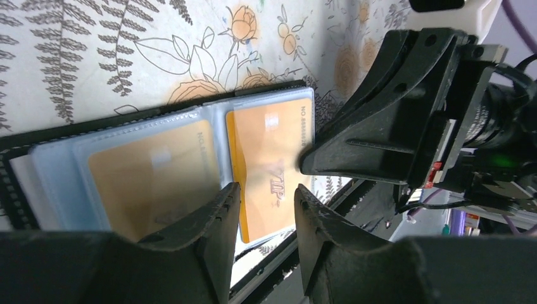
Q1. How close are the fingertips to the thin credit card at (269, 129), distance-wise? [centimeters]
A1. Approx. 3.5 cm

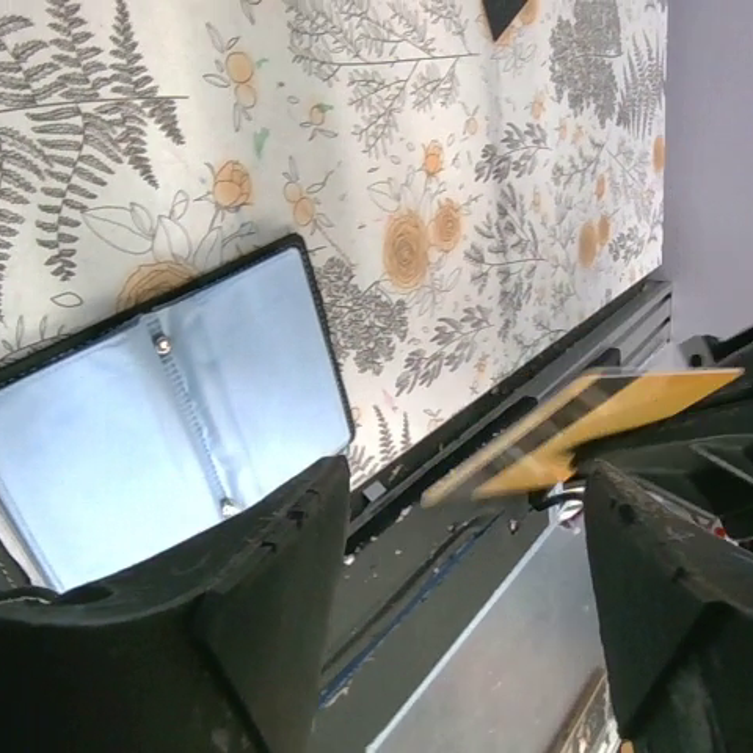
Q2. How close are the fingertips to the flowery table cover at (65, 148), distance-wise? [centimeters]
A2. Approx. 16.0 cm

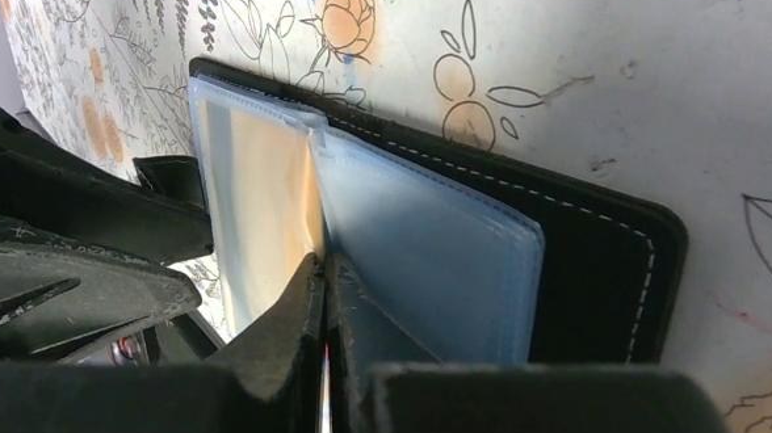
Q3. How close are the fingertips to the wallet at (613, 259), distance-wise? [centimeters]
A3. Approx. 7.7 cm

